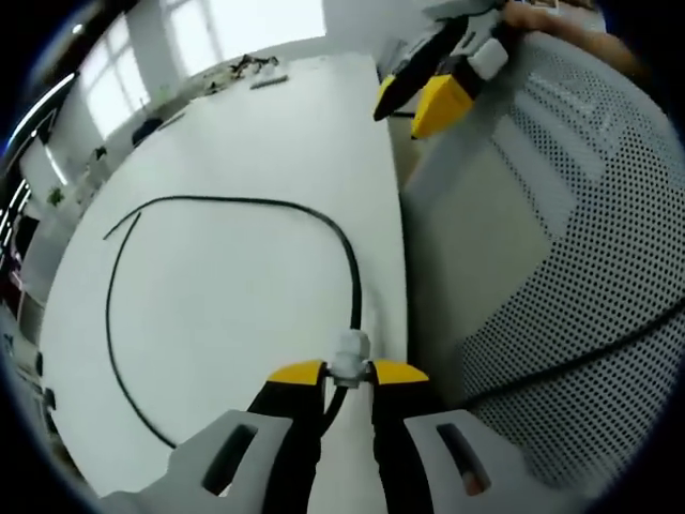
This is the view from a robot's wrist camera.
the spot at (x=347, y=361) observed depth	114 mm
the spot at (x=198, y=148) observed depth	414 mm
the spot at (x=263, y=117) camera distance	451 mm
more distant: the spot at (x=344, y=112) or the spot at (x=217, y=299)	The spot at (x=344, y=112)
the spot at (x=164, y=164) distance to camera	414 mm
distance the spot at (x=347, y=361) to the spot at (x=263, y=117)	564 mm
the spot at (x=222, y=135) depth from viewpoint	428 mm
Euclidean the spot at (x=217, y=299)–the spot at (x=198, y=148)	439 mm
